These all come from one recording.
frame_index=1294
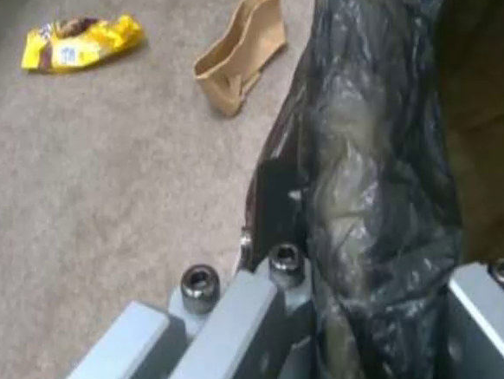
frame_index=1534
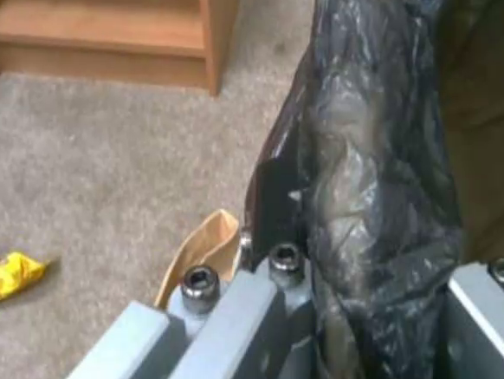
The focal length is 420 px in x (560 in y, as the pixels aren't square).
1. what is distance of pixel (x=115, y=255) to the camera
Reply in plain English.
53.2 cm or so.
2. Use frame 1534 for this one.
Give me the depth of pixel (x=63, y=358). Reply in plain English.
46.5 cm.
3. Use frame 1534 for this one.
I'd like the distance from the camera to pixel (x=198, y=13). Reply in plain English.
I'd estimate 69.5 cm.
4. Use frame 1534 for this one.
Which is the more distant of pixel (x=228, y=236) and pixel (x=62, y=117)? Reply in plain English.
Pixel (x=62, y=117) is farther.
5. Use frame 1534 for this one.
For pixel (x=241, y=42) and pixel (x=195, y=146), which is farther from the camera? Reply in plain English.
Pixel (x=241, y=42) is the farther one.
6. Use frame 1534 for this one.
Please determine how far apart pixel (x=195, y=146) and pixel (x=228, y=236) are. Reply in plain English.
Straight line: 18.4 cm.
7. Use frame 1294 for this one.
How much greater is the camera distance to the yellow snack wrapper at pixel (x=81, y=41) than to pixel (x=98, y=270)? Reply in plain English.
Around 17.7 cm deeper.
